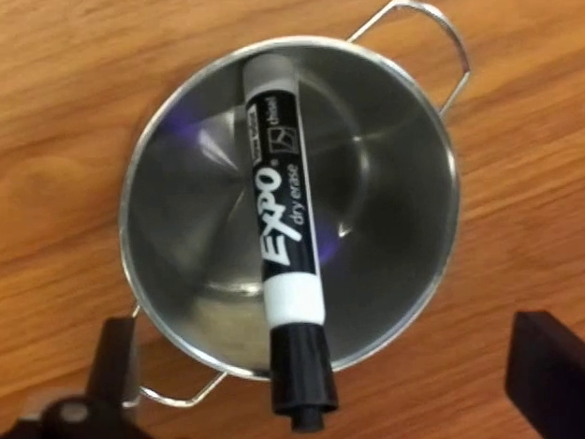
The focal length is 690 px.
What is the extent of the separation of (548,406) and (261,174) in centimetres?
9.1

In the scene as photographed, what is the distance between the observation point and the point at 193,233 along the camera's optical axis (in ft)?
0.818

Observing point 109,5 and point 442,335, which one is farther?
point 442,335

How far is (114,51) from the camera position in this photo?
231 millimetres

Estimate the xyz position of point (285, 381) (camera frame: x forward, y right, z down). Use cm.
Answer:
(16.5, -0.2, 3.9)

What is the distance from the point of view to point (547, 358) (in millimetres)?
153

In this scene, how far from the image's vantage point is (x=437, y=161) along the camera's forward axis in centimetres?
20.2

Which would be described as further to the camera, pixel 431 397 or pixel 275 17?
pixel 431 397

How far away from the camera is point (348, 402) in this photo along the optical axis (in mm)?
280

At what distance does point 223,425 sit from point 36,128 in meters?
0.135

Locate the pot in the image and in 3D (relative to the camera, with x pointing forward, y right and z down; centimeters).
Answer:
(386,203), at (23.4, 3.0, -0.5)

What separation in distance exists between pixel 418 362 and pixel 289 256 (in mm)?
125

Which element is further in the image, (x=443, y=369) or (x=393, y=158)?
(x=443, y=369)

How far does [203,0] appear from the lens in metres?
0.234

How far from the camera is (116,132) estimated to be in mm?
236

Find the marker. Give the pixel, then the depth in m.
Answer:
[285,203], 0.186 m

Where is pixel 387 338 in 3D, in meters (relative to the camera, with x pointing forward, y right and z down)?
(0.208, 0.028, 0.036)

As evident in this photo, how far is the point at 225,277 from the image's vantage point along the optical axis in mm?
256

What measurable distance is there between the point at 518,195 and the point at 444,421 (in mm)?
97
